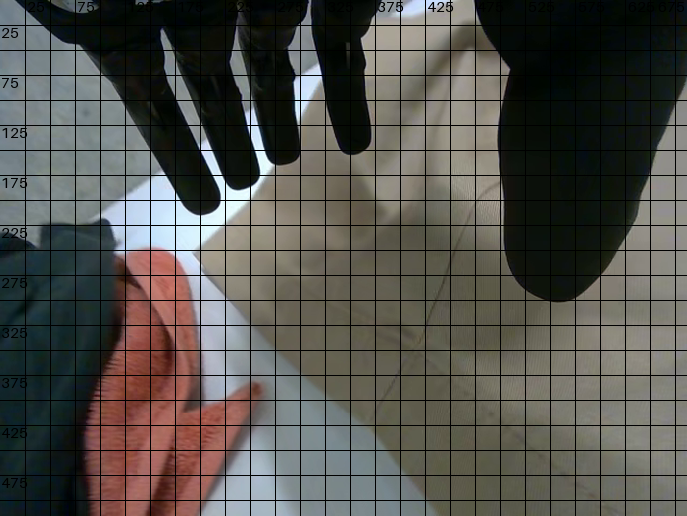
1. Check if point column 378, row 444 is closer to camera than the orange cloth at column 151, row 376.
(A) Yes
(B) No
A
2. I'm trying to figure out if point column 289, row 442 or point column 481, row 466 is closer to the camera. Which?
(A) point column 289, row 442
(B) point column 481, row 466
B
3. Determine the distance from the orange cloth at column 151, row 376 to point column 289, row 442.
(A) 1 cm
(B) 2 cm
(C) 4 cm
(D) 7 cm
D
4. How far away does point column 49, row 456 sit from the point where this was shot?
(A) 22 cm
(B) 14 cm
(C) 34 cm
B
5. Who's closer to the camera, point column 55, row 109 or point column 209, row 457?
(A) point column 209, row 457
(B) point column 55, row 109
A
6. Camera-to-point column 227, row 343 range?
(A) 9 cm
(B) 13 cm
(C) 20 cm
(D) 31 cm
C
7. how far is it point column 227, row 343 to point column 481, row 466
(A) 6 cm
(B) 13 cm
B
